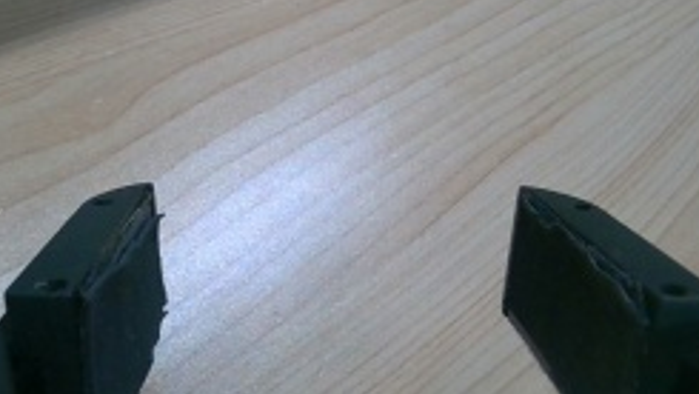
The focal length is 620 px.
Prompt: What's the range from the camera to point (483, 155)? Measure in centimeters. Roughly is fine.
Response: 20 cm

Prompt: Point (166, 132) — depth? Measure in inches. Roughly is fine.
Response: 6 in

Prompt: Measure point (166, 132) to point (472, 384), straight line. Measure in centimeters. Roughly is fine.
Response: 10 cm

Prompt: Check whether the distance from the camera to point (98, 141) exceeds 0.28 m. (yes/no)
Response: no

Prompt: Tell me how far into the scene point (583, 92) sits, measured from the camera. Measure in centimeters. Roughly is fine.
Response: 23 cm

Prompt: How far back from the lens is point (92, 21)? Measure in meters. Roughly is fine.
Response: 0.17 m

